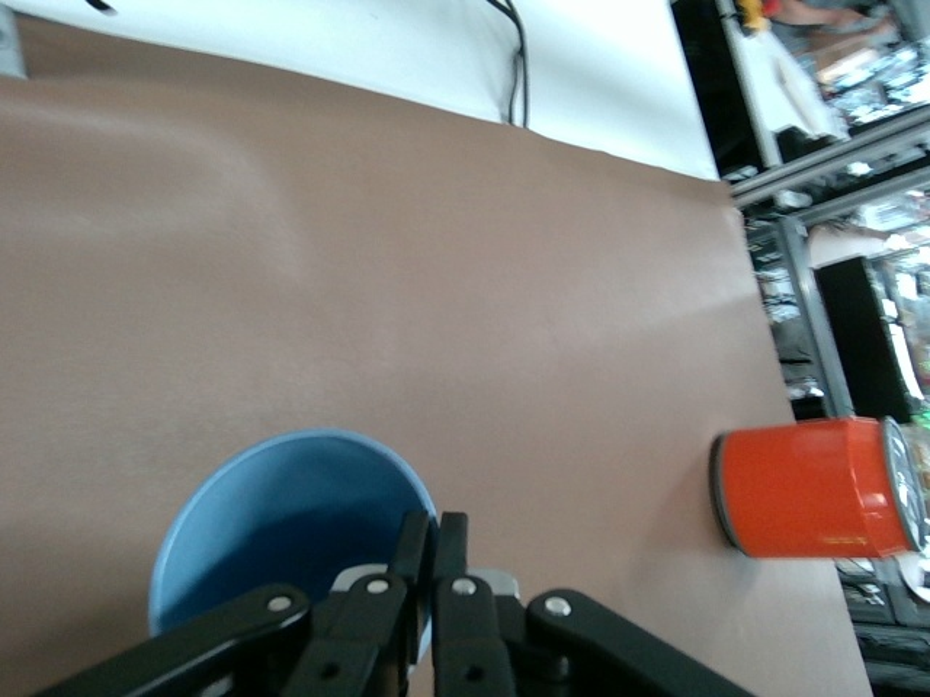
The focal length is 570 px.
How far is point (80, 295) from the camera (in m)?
0.276
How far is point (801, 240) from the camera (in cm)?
157.2
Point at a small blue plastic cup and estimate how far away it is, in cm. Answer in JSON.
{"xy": [305, 507], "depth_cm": 18.6}
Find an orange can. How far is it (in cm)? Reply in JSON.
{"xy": [829, 487], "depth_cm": 64.8}
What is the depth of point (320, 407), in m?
0.357
